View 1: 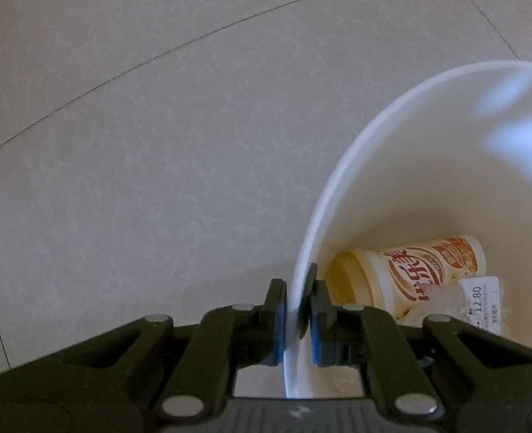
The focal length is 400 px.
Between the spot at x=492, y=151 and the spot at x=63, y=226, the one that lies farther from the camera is the spot at x=63, y=226.
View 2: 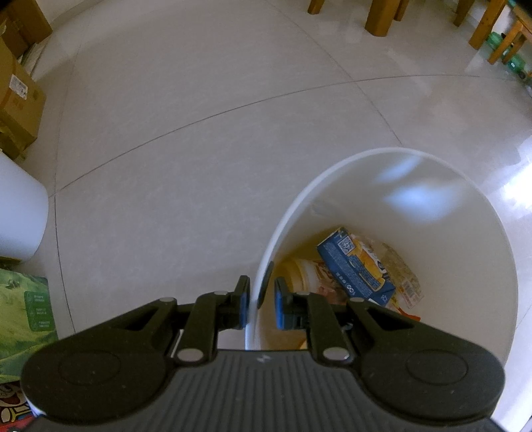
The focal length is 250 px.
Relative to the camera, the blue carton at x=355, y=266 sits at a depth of 26.3 cm.
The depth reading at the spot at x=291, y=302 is 10.7 cm.
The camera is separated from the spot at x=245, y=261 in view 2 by 38.3 cm.
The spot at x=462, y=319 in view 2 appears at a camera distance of 18.6 cm.
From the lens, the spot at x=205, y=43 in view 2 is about 54.9 cm away.
